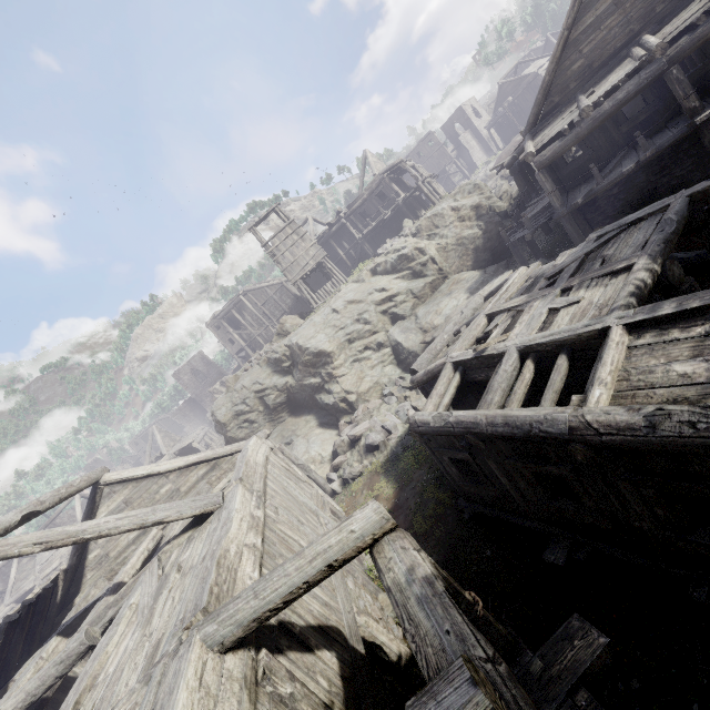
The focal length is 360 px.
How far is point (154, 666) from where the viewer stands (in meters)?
3.86

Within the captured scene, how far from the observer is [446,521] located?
10.2 meters

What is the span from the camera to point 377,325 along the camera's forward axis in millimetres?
20953

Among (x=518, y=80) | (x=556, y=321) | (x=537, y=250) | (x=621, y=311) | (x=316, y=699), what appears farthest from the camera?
(x=518, y=80)

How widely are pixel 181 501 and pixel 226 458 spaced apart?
462cm

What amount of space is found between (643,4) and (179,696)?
21887 mm

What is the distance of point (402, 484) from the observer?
13.2 m

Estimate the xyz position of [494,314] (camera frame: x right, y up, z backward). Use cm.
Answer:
(415, 121, -1058)

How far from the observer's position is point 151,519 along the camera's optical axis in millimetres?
7906

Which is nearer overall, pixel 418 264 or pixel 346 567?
pixel 346 567

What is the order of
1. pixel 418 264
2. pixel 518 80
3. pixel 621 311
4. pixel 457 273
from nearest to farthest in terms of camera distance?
pixel 621 311 < pixel 418 264 < pixel 457 273 < pixel 518 80

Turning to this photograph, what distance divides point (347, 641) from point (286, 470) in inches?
271

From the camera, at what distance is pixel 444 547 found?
955 centimetres

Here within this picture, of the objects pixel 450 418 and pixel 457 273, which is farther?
pixel 457 273

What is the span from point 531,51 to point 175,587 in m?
99.5

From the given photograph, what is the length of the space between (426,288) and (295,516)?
16428 millimetres

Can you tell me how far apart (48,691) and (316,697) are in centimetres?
854

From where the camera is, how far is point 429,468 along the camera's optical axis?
12.7 metres

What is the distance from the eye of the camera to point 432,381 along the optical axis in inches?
454

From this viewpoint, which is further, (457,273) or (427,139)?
(427,139)

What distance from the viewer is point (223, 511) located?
7445 millimetres

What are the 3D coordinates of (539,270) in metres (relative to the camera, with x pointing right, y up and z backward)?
(5.74, 2.64, -11.03)

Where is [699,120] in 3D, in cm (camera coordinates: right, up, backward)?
(1104, 752, -1138)
